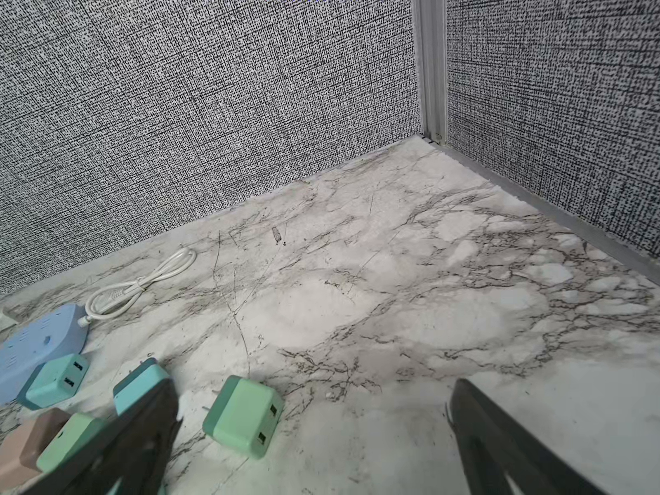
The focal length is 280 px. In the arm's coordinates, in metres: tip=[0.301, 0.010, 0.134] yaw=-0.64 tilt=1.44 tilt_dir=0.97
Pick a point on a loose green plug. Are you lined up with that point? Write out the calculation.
Loose green plug: pixel (242, 415)
Going straight down, the gripper lands: below the picture
Error right in the picture ≈ -0.085 m
Error up in the picture ≈ 0.047 m
Picture right, in the arm's axes = (cos(yaw), sin(yaw)) = (cos(-0.64), sin(-0.64)) = (0.802, -0.597)
Picture up, in the arm's axes = (-sin(yaw), cos(yaw)) = (0.597, 0.802)
Move = error right * picture right + error up * picture up = -0.085 * (0.802, -0.597) + 0.047 * (0.597, 0.802) = (-0.040, 0.088) m
Target = tip + move = (0.301, 0.010) + (-0.040, 0.088) = (0.261, 0.098) m
Distance to move = sqrt((-0.040)^2 + 0.088^2) = 0.097 m
Lined up (within 0.02 m)? 0.097 >= 0.02, so no
